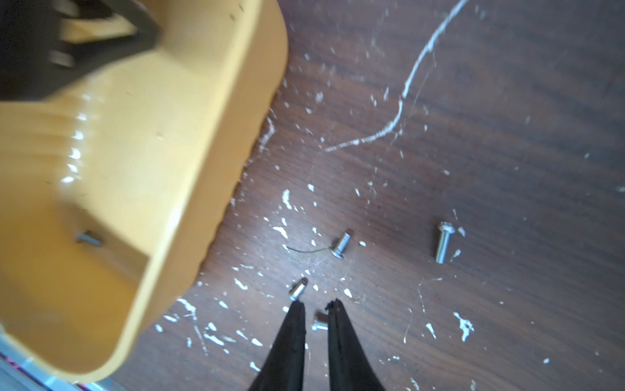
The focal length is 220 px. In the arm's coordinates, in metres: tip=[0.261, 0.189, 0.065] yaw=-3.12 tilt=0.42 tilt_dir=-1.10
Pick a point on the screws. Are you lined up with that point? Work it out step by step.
Screws: pixel (342, 244)
Going straight down, the gripper lands at: (329, 262)
Offset right in the picture ~ 0.009 m
Offset up in the picture ~ 0.013 m
Picture right, in the arm's axes = (cos(yaw), sin(yaw)) = (cos(-3.12), sin(-3.12)) = (-1.000, -0.022)
Picture up, in the arm's axes = (-sin(yaw), cos(yaw)) = (0.022, -1.000)
Move = offset right * picture right + offset up * picture up = 0.009 * (-1.000, -0.022) + 0.013 * (0.022, -1.000) = (-0.009, -0.013) m
New position = tip + move = (0.261, 0.189) + (-0.009, -0.013) = (0.252, 0.176) m
Length of the move = sqrt((-0.009)**2 + (-0.013)**2) = 0.016 m
Lined up (within 0.02 m)? 0.016 < 0.02, so yes
